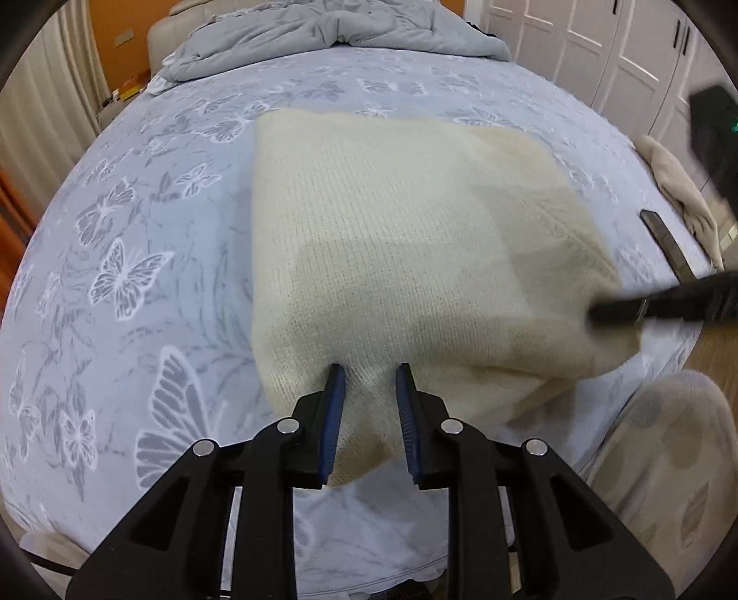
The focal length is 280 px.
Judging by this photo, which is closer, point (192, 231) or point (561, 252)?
point (561, 252)

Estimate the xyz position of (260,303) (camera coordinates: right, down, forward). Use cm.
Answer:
(-4.9, 0.2, 12.3)

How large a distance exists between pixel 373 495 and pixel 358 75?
683 mm

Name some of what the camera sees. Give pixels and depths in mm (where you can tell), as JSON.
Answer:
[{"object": "dark flat strip", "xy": [668, 244]}, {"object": "cream knitted garment", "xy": [406, 240], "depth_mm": 130}, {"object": "crumpled grey duvet", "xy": [332, 23]}, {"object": "beige cloth", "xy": [678, 189]}, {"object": "pale blue butterfly-print sheet", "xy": [138, 258], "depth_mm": 206}]

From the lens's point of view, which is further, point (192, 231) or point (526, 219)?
point (192, 231)

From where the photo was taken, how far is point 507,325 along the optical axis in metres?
0.118

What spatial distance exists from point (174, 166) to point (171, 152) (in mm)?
64

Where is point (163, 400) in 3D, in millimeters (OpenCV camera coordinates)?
(-138, 68, 146)

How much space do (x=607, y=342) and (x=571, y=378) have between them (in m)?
0.032

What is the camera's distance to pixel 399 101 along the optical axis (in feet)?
1.232

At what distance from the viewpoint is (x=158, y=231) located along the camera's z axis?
0.223 meters

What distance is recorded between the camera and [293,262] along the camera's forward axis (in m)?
0.124

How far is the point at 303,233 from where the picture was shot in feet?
0.427

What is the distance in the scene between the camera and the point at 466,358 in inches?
4.70

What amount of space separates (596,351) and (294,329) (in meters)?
0.161

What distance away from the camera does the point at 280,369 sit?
0.115m

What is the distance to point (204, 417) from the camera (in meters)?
0.144
